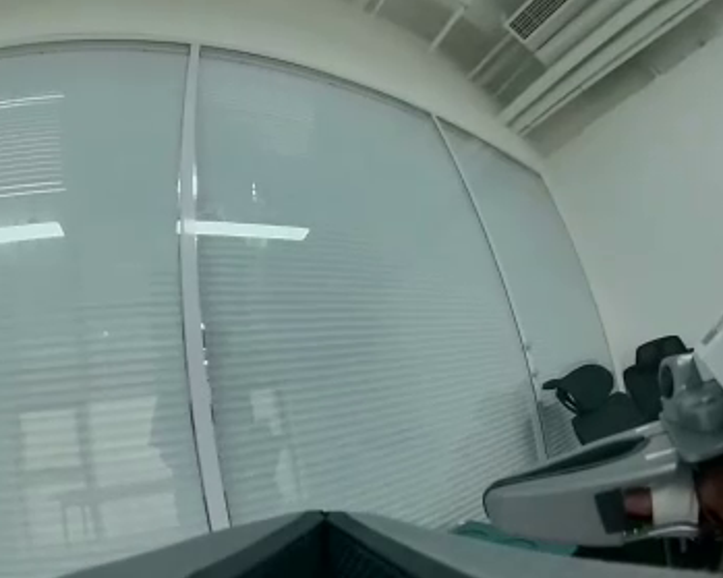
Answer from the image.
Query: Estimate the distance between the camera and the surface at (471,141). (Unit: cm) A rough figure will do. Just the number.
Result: 158
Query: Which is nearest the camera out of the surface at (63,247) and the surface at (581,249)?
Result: surface at (63,247)
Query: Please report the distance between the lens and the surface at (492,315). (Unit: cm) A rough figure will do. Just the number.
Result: 103
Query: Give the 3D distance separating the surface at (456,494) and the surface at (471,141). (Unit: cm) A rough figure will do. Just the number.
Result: 159
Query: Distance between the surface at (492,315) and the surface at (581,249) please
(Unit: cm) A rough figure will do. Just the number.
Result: 137
